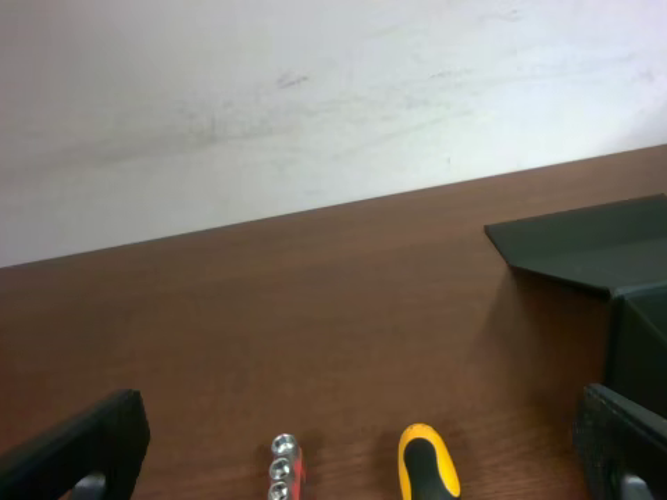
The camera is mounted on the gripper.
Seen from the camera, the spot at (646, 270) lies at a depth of 28.4 cm.
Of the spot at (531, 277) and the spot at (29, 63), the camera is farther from the spot at (29, 63).
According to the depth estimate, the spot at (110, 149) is 59.1 cm from the camera.
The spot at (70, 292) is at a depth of 55.7 cm.
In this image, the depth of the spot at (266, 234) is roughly 59.4 cm.
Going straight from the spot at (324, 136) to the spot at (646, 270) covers 40.8 cm.
